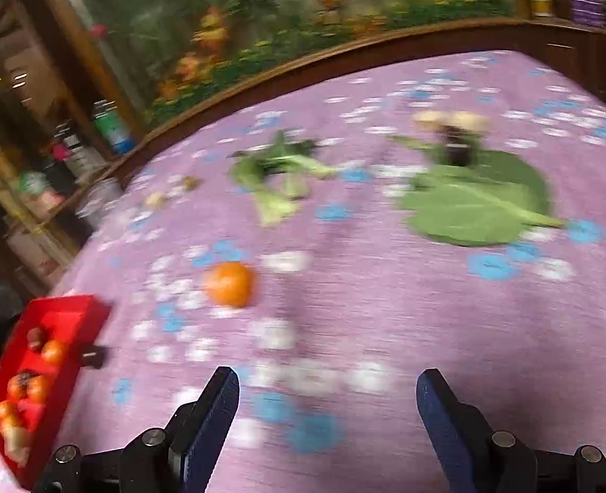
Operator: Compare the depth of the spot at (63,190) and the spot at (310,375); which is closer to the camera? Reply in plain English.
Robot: It's the spot at (310,375).
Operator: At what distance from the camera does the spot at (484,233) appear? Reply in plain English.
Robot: Around 7.6 inches.
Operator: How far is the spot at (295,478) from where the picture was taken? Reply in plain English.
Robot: Maybe 5.3 inches.
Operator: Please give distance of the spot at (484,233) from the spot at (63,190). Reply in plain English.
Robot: ~78.5 inches
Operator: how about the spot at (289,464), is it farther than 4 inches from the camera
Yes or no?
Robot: Yes
